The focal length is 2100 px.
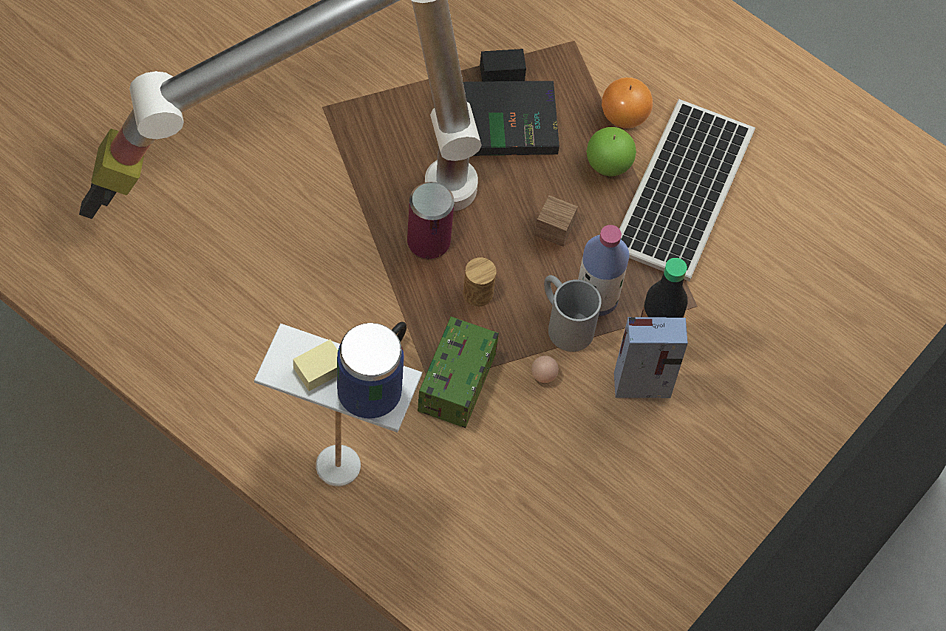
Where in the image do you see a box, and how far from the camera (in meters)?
[502,65], 3.316 meters

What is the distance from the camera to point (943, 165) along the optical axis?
10.898 ft

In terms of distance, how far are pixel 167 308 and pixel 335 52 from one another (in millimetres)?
530

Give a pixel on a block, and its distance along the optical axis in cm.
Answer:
(317, 365), 273.9 cm

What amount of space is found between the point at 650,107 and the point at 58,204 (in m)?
0.923

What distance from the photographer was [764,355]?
3139 millimetres

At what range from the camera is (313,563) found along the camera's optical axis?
3.916m

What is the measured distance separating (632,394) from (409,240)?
409 mm

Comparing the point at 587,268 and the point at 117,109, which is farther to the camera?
the point at 117,109

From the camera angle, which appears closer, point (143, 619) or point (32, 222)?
point (32, 222)

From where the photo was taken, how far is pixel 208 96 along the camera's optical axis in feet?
9.206

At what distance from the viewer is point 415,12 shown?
2.807 meters

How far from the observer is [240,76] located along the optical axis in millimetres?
2789

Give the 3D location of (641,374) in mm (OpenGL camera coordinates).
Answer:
(243, -86, -3027)

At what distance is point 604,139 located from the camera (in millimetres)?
3224

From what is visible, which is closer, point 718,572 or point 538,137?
point 718,572

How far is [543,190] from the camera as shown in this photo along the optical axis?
10.676ft

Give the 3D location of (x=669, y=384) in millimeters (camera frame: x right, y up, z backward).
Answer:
(286, -100, -3056)

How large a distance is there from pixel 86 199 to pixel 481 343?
1.987 feet
